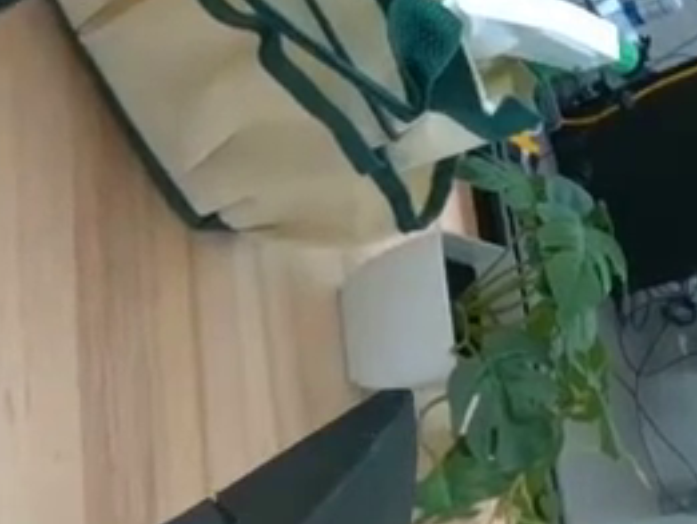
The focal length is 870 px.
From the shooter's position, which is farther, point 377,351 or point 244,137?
point 377,351

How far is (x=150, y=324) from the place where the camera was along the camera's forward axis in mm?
347

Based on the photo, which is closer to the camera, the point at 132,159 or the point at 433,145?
the point at 433,145

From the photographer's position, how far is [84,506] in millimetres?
307

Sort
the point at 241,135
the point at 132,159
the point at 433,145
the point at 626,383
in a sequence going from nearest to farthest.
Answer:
the point at 433,145
the point at 241,135
the point at 132,159
the point at 626,383

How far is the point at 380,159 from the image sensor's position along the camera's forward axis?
279mm

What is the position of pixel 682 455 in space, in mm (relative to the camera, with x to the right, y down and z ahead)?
(1107, 650, 2727)

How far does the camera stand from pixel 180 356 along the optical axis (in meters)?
0.353

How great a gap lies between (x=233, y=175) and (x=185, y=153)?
19mm

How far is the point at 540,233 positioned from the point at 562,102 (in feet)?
8.407

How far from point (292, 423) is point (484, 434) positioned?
91mm

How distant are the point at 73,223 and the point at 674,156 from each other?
233.7 cm

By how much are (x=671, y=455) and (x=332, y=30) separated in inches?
107.46

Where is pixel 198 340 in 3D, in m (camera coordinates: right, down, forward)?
(-0.056, 0.031, 0.362)

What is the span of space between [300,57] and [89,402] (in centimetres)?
14.0

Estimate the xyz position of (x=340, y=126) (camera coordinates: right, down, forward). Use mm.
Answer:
(-1, -42, 279)

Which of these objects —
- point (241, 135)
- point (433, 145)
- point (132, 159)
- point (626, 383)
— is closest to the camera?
point (433, 145)

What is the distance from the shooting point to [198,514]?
0.075 meters

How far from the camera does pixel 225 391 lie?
365 millimetres

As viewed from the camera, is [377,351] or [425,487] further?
[377,351]

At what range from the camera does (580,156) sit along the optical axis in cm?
260.9

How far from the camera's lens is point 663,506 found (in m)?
2.604

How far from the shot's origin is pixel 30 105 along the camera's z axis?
0.336 meters
